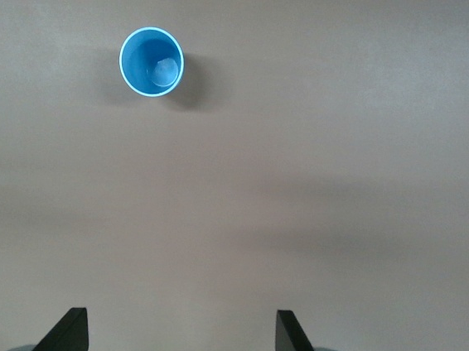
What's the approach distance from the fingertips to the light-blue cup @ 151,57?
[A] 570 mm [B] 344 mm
B
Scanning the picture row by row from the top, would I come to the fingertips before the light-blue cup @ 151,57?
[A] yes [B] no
B
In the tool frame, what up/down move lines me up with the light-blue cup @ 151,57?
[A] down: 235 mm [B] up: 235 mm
B
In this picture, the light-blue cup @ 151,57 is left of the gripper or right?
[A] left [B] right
A
